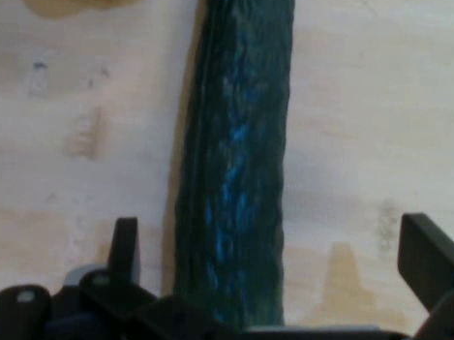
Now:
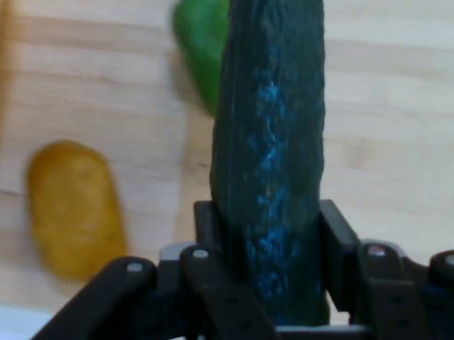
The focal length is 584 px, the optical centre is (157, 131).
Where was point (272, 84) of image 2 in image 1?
moved
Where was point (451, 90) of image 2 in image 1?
out of view
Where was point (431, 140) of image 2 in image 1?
[376, 33]
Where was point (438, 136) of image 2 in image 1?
[387, 26]
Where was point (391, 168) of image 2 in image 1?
[319, 73]
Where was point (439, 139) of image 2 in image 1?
[388, 32]
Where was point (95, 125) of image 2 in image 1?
out of view
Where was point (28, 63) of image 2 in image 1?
out of view
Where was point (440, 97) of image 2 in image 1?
out of view
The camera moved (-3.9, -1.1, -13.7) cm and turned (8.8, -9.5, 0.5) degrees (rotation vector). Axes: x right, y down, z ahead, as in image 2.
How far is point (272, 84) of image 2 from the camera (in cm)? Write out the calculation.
In image 1: it moved, so can't triangulate
Depth ≈ 15.8 cm
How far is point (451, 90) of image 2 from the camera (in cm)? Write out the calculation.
In image 1: out of view, so can't triangulate
Depth ≈ 39.1 cm
